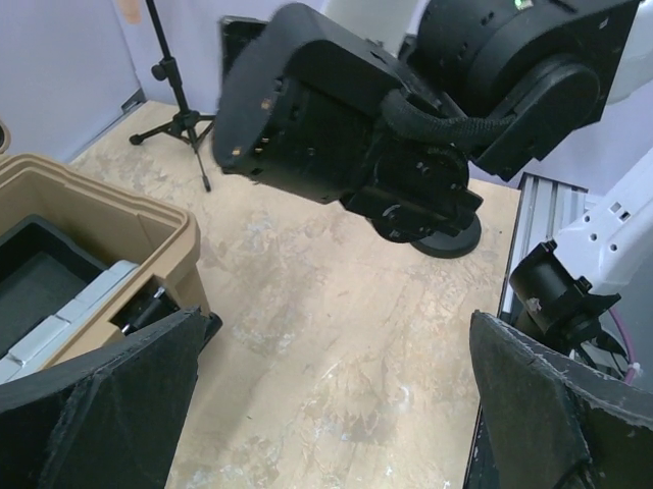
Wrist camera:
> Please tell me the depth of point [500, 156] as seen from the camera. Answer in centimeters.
18.1 centimeters
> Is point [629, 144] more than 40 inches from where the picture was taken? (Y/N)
N
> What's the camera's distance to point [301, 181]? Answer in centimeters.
17.9 centimeters
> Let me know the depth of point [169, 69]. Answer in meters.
0.640 meters
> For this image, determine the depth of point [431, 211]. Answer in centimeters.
21.1 centimeters
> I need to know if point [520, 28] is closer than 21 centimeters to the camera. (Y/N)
Y
